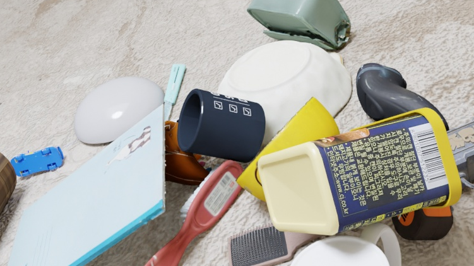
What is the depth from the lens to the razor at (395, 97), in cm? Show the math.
Edge pixels: (378, 64), (447, 130)
True span across the view ≈ 10.3 cm
Apparent span = √((447 − 378)² + (130 − 64)²) = 95 px
Focal length ≈ 580 px
Depth = focal length × true span ÷ apparent span = 580 × 10.3 ÷ 95 = 62.9 cm
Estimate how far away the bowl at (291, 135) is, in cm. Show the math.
Edge pixels: (247, 191), (328, 111)
True span across the view ≈ 11.5 cm
Apparent span = √((328 − 247)² + (191 − 111)²) = 114 px
Depth = focal length × true span ÷ apparent span = 580 × 11.5 ÷ 114 = 58.5 cm
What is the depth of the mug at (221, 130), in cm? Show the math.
Edge pixels: (179, 117), (264, 137)
True span across the view ≈ 10.0 cm
Apparent span = √((264 − 179)² + (137 − 117)²) = 87 px
Depth = focal length × true span ÷ apparent span = 580 × 10.0 ÷ 87 = 66.7 cm
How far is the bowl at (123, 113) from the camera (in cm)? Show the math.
Edge pixels: (77, 138), (154, 82)
True span across the view ≈ 14.5 cm
Apparent span = √((154 − 77)² + (138 − 82)²) = 95 px
Depth = focal length × true span ÷ apparent span = 580 × 14.5 ÷ 95 = 88.5 cm
